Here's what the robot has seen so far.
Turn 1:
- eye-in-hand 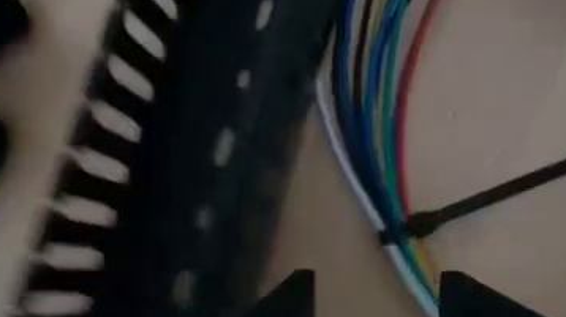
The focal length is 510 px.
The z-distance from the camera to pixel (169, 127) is 18.3 cm.
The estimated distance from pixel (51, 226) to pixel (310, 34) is 10.9 cm.
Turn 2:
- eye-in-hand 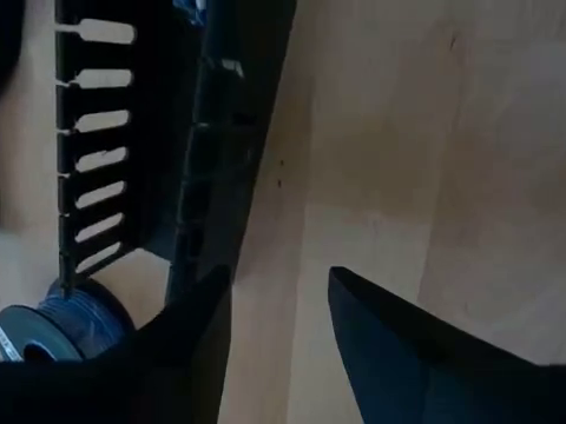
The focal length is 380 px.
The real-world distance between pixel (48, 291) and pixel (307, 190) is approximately 17.1 cm.
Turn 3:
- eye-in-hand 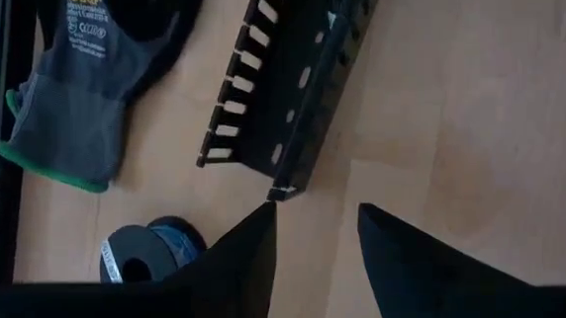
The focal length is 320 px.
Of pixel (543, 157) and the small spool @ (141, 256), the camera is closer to pixel (543, 157).
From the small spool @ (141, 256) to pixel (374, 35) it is 19.7 cm.
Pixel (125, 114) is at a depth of 25.4 cm.
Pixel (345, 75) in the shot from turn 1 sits 18.2 cm from the camera.
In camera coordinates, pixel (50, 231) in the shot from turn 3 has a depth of 29.2 cm.
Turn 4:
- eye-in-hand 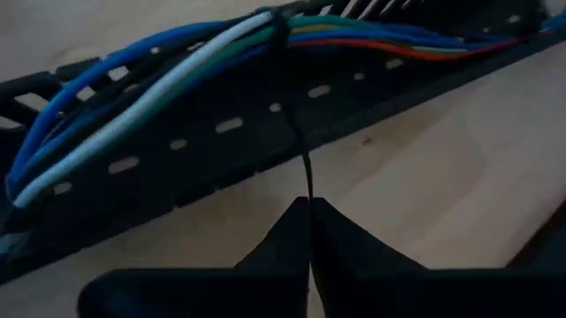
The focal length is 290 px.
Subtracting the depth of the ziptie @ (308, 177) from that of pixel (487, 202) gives 2.6 cm.
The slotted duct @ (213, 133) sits 13.2 cm from the camera.
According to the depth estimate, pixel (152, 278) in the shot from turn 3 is 20.5 cm from the camera.
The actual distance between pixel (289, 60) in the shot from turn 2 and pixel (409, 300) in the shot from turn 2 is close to 9.3 cm.
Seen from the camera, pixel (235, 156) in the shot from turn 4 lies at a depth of 13.3 cm.
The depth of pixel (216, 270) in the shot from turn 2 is 9.9 cm.
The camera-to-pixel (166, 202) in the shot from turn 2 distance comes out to 15.4 cm.
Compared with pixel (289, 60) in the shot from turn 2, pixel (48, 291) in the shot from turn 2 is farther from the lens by 8.5 cm.
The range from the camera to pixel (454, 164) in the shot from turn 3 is 16.7 cm.
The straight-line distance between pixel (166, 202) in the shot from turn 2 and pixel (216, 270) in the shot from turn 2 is 6.6 cm.
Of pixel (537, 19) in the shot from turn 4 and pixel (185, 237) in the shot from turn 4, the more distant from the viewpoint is pixel (537, 19) in the shot from turn 4.
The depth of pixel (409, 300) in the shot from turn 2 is 14.0 cm.
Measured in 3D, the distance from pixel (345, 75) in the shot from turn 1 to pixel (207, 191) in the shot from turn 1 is 6.2 cm.
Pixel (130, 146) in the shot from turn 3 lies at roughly 25.3 cm from the camera.
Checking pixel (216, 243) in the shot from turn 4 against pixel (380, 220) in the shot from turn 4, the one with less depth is pixel (216, 243) in the shot from turn 4.
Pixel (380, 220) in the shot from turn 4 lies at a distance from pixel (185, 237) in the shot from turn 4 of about 9.8 cm.
